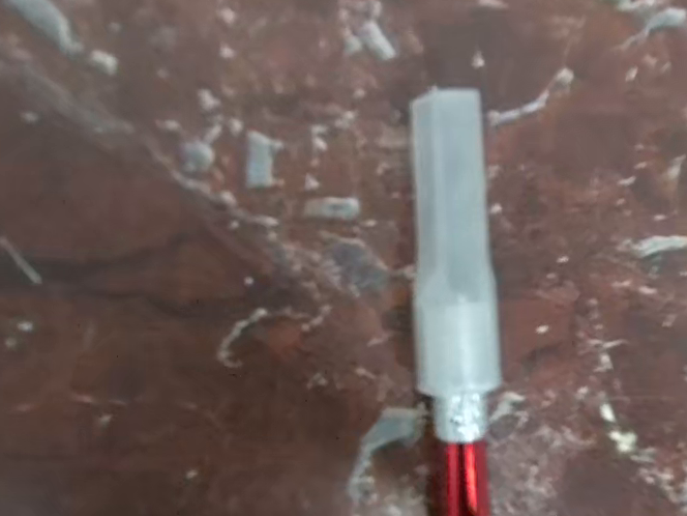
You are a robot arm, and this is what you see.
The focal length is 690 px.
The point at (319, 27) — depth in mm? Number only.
104
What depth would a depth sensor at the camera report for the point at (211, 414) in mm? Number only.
103
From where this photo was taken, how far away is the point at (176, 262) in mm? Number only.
102
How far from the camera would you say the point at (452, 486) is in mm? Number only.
107
